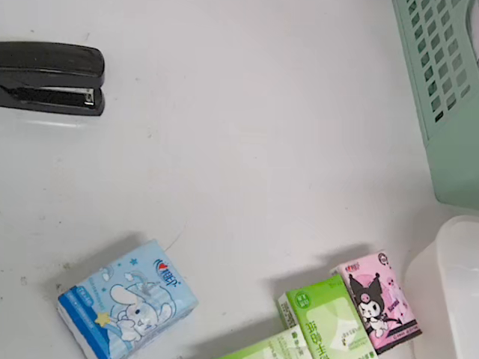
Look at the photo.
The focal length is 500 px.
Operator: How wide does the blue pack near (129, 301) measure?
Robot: 7.5 cm
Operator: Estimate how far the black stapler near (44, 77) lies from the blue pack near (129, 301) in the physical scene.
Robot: 16.6 cm
